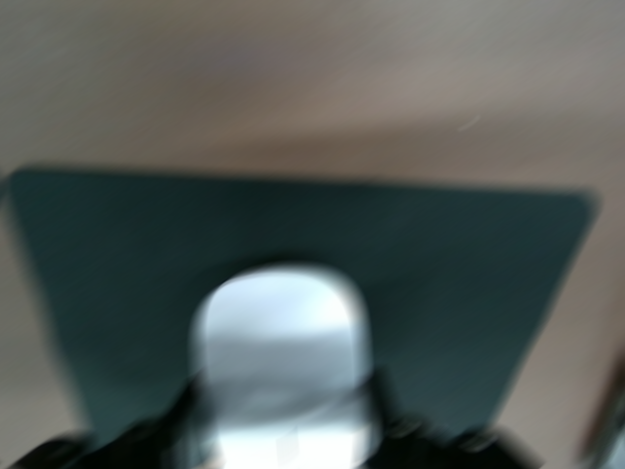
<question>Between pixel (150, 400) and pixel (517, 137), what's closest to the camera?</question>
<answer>pixel (517, 137)</answer>
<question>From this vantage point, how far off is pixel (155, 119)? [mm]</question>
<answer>120</answer>
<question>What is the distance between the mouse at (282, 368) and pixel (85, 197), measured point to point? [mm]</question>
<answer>88</answer>
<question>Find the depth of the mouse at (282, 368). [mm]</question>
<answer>140</answer>
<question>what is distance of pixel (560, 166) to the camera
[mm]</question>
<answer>139</answer>
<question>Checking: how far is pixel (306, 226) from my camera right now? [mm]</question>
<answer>142</answer>
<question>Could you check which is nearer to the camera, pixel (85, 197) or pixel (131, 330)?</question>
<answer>pixel (85, 197)</answer>
